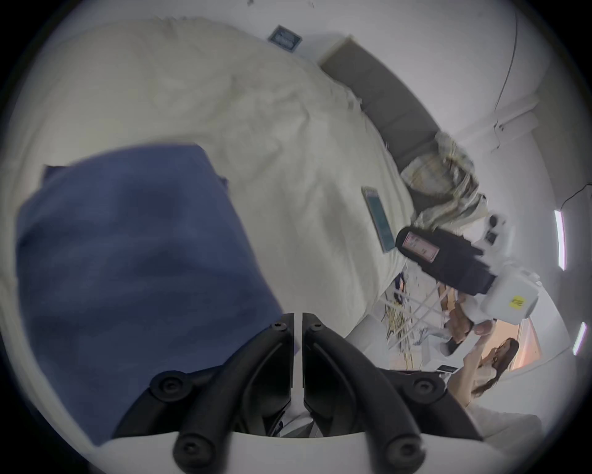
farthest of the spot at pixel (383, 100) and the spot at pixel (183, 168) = The spot at pixel (383, 100)
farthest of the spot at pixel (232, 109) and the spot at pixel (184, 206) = The spot at pixel (232, 109)
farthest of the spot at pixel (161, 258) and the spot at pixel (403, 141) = The spot at pixel (403, 141)
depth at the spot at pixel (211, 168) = 16.5 cm
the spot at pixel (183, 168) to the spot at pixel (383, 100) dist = 88.1 cm
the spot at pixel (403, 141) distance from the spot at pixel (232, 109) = 70.3 cm
